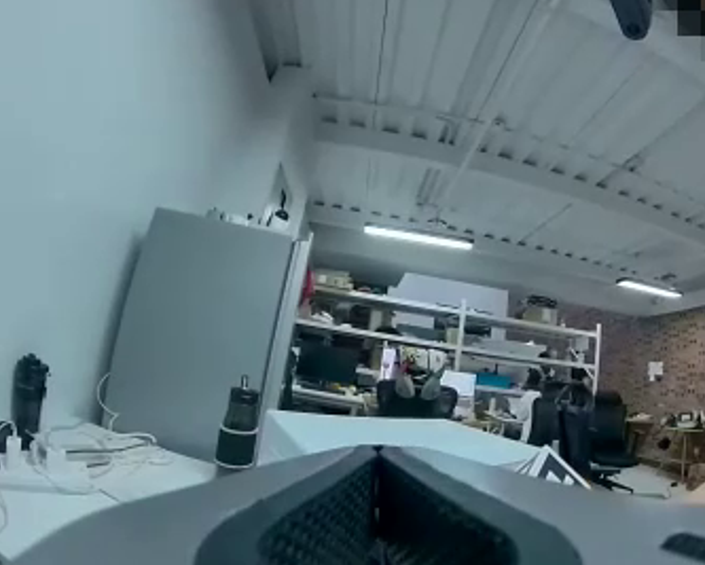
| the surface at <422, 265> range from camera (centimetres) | 409.9 |
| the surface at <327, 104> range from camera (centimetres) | 228.2 |
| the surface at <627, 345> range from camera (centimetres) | 409.5 |
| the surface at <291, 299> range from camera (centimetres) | 101.4 |
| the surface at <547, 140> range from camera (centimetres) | 206.3 |
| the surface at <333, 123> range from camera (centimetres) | 244.1 |
